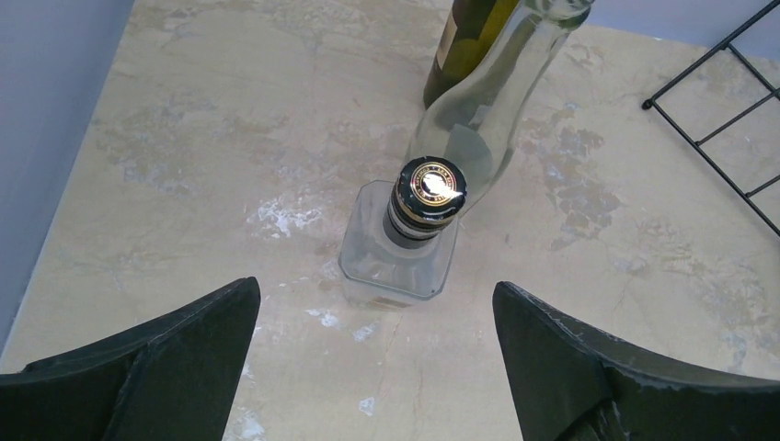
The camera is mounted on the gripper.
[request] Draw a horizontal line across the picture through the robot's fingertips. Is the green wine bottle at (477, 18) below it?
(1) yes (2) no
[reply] 2
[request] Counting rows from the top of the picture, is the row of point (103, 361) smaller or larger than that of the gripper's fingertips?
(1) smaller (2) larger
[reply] 2
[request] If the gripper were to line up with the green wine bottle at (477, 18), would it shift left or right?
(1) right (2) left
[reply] 1
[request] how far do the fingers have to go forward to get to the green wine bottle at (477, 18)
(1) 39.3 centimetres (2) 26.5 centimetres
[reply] 2
